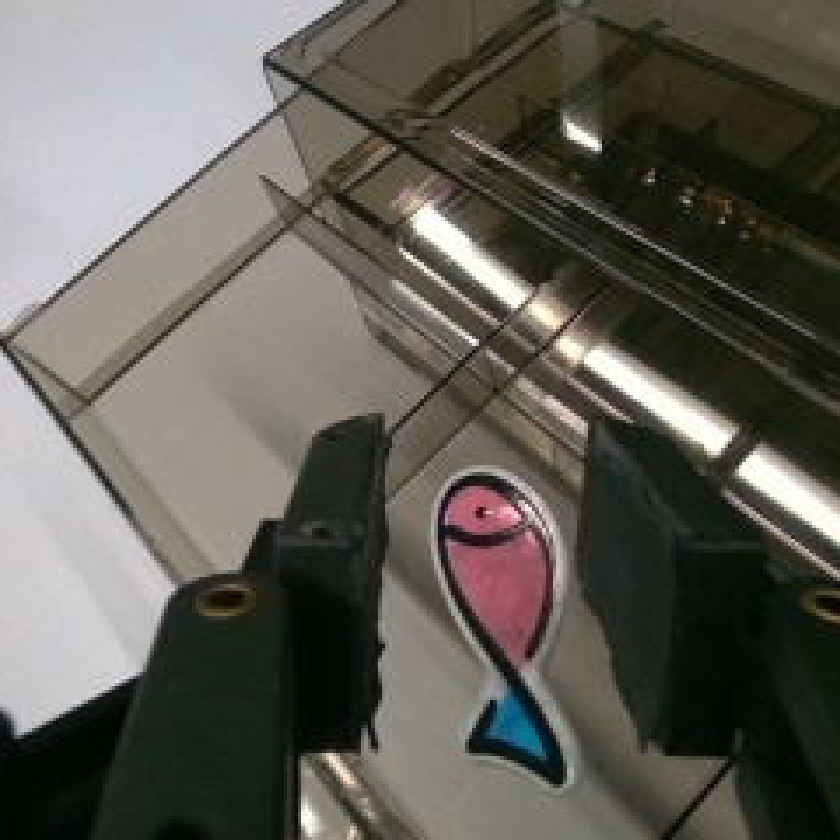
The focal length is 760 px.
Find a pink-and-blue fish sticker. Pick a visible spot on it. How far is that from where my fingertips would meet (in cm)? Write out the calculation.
Where the fingertips would meet: at (468, 478), depth ≈ 11.2 cm
Pink-and-blue fish sticker: at (495, 530), depth ≈ 11.7 cm
Forward = object depth − fingertip depth = 11.7 − 11.2 = 0.5 cm
Right of the fingertips ≈ 0.5 cm
Down from the fingertips ≈ 0.8 cm
Distance = √(forward² + right² + down²) = √(0.5² + 0.5² + 0.8²) = 1.1 cm
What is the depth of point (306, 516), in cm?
7.8
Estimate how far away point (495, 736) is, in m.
0.111
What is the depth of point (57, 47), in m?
0.388
